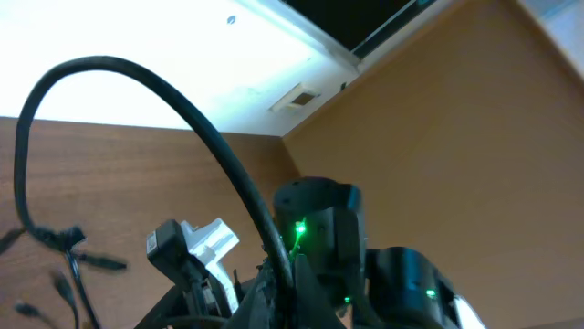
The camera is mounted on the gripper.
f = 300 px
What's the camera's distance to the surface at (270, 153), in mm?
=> 1030 millimeters
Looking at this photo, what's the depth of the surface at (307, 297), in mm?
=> 67 millimeters
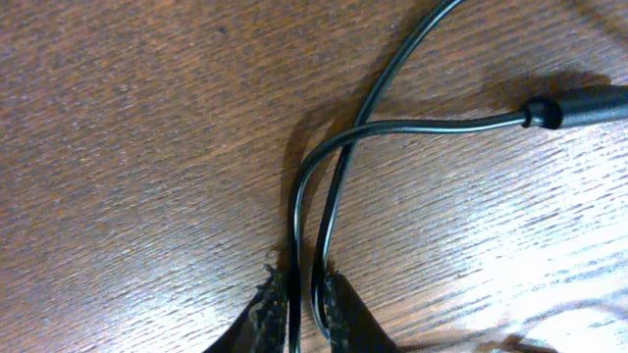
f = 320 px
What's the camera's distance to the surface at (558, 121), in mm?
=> 81 millimeters
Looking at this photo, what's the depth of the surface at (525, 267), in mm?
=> 101 millimeters
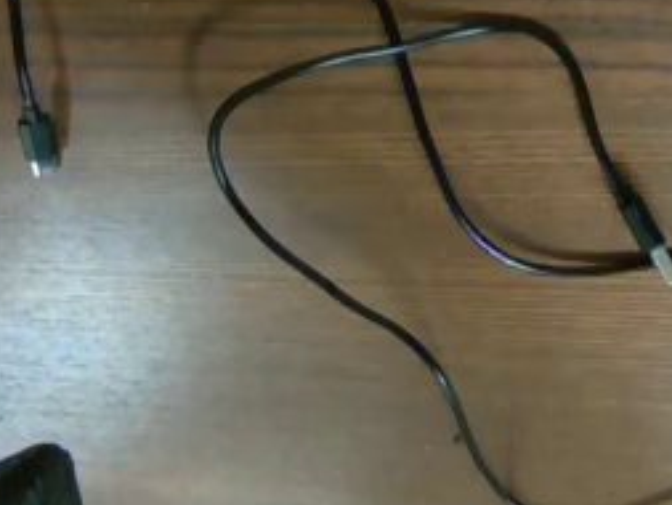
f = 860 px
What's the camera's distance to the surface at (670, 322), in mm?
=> 274 millimeters
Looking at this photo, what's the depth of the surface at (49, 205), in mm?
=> 346 millimeters
